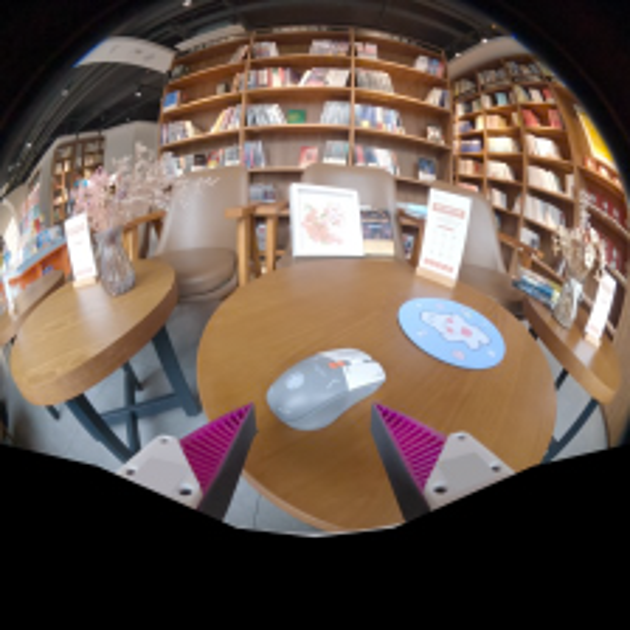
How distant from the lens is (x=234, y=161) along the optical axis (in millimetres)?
1677

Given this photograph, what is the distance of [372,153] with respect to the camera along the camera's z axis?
159.0 centimetres

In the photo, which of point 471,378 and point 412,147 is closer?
point 471,378

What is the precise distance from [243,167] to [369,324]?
1.070 meters

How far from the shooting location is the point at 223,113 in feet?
4.605

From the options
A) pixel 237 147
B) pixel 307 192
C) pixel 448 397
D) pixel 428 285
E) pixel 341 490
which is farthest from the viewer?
pixel 237 147

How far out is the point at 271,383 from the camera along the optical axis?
258 millimetres

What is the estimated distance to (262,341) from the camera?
0.322 m

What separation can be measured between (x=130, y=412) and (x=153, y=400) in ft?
0.329

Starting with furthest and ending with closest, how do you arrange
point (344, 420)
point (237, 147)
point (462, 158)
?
1. point (462, 158)
2. point (237, 147)
3. point (344, 420)

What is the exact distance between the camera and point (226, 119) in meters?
1.436

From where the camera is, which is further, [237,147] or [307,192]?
[237,147]

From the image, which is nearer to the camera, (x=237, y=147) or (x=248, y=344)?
(x=248, y=344)

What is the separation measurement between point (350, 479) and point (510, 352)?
1.097 feet

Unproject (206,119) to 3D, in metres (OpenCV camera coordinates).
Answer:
(-1.012, -1.813, 1.553)

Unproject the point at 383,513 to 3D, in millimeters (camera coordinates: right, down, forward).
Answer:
(53, 155, 136)

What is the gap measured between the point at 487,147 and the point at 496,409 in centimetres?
331.8

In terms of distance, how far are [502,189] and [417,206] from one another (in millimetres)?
2655

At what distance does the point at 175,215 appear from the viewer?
3.379 feet

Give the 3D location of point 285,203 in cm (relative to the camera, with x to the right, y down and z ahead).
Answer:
(-12.0, -44.3, 91.8)

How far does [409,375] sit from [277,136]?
222.7 centimetres

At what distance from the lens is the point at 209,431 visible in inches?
4.37

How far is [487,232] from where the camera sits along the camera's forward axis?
104.7 centimetres
